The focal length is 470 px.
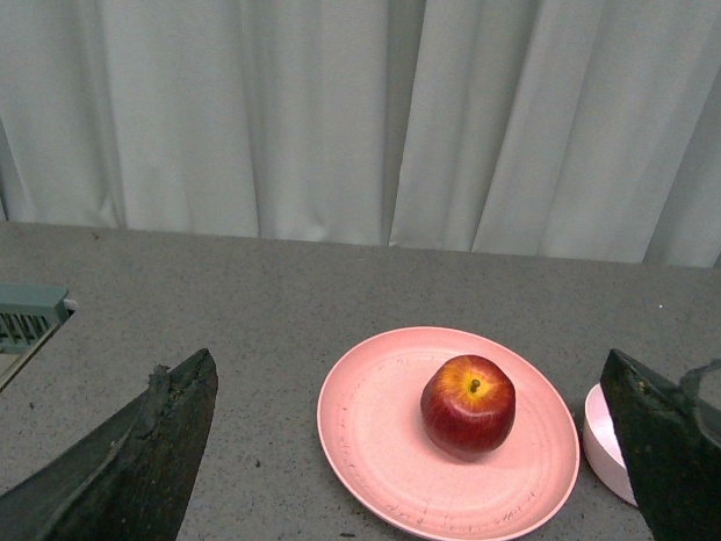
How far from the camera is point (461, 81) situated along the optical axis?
579 millimetres

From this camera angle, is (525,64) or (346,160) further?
(346,160)

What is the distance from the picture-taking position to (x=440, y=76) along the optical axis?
570mm

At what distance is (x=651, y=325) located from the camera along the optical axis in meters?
0.583

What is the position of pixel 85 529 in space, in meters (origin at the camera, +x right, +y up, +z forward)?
(-0.036, -0.034, 0.059)

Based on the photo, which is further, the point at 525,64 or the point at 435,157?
the point at 435,157

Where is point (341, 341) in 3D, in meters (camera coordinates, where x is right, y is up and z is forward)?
(-0.021, -0.081, 0.522)

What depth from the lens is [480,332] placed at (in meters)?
0.549

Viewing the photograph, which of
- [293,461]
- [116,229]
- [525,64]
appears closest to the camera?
[293,461]

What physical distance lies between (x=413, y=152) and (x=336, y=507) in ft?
1.454

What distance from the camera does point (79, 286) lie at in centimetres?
58.7

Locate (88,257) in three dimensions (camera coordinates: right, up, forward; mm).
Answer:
(-377, 19, 640)

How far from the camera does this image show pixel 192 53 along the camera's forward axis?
22.57 inches

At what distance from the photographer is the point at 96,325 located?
1.725ft

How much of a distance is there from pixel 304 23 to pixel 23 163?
449 millimetres

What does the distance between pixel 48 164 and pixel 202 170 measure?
224 mm

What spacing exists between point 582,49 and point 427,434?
47.8 cm

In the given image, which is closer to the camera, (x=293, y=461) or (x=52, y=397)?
(x=293, y=461)

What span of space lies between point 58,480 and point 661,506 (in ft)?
0.319

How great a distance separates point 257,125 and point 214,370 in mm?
583

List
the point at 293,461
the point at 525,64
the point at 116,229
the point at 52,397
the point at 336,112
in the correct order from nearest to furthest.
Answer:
the point at 293,461 → the point at 52,397 → the point at 525,64 → the point at 336,112 → the point at 116,229

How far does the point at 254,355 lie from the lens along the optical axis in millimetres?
496

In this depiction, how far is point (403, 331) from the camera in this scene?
0.496m
